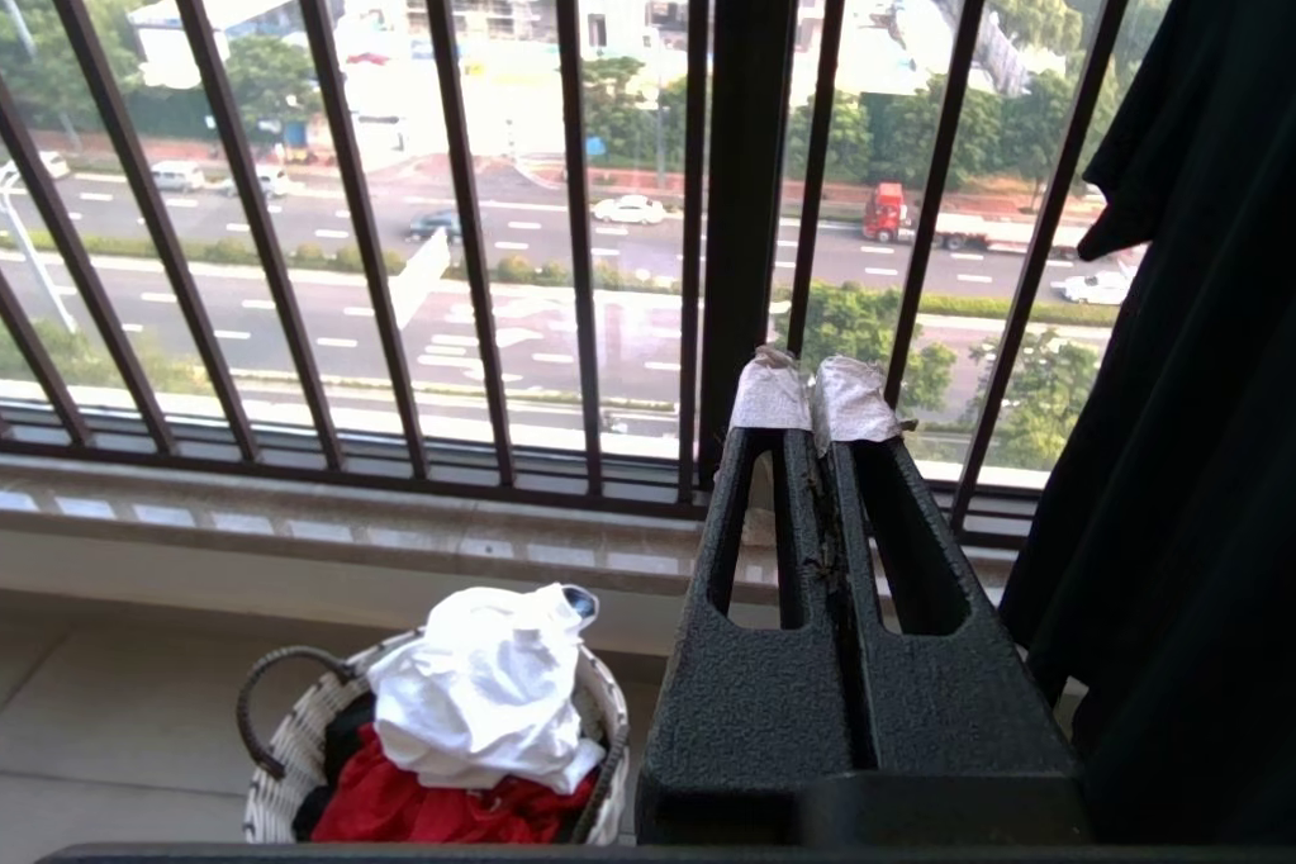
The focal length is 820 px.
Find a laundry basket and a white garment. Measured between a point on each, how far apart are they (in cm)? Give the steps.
Laundry basket: at (286, 777), depth ≈ 83.8 cm
White garment: at (478, 722), depth ≈ 77.8 cm
Difference across the image ≈ 23.5 cm
Depth difference = 83.8 − 77.8 = 6.0 cm
Straight-line distance = √(difference across the image² + depth difference²) = √(23.5² + 6.0²) = 24.3 cm
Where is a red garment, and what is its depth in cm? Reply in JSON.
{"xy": [383, 808], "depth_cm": 79.1}
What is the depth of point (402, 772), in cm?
81.2
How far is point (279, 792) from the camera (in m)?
0.83
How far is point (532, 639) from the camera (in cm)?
85.6
